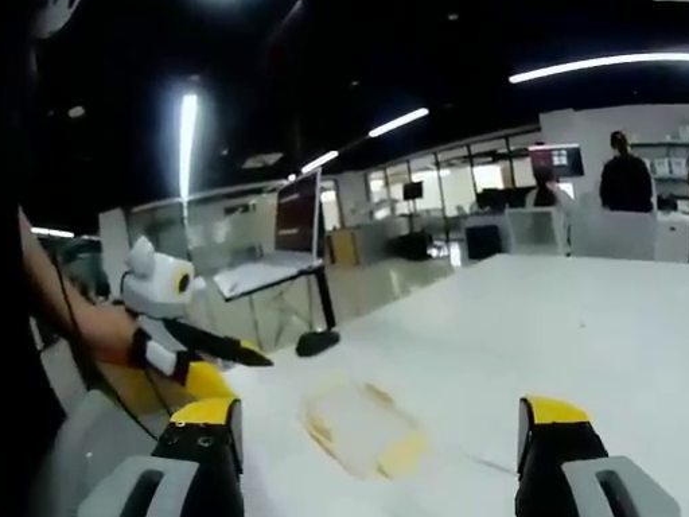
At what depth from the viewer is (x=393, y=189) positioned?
5315 millimetres

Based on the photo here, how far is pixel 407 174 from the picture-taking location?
5206 millimetres

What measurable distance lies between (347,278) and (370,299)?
1.29m

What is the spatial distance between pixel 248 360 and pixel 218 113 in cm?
353.8

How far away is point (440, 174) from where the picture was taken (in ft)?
16.65

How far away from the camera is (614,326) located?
34.2 cm

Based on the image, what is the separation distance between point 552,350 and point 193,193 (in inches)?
230.53

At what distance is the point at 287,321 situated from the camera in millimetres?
1028

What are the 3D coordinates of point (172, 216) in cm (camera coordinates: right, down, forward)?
(-336.2, -83.4, 479.5)

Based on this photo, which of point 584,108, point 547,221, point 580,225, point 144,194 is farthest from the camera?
point 144,194

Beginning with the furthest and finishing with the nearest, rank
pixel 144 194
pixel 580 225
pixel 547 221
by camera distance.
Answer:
pixel 144 194
pixel 547 221
pixel 580 225

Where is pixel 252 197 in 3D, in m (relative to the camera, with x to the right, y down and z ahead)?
(-1.825, -1.197, 5.322)

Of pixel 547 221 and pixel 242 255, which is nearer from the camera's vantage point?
pixel 547 221

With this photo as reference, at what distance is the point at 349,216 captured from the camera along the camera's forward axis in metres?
5.51

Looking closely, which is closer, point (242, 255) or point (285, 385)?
point (285, 385)

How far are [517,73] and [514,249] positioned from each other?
2.91m

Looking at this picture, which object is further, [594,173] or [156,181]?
[156,181]

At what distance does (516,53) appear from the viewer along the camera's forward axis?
236.8 centimetres

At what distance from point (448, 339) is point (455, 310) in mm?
154

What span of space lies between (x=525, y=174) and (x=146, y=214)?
7.42m

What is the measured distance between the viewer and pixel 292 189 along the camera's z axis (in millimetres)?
867

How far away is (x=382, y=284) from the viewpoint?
3817mm

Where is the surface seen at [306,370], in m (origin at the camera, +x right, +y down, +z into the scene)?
(-0.073, 0.203, 0.489)
